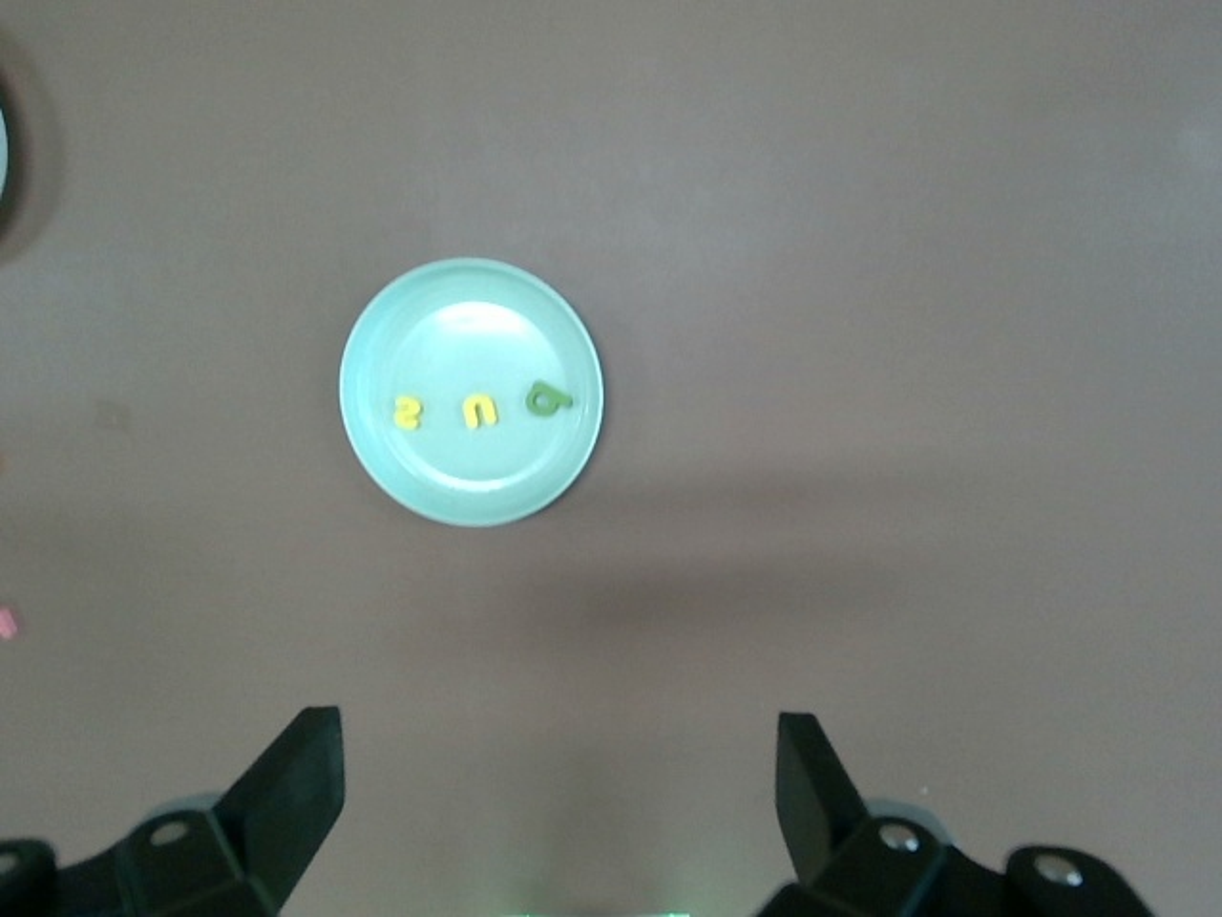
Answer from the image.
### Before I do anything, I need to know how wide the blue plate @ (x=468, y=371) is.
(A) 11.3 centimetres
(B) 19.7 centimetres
B

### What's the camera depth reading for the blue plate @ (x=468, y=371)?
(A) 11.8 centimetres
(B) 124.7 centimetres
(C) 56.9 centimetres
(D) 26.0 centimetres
C

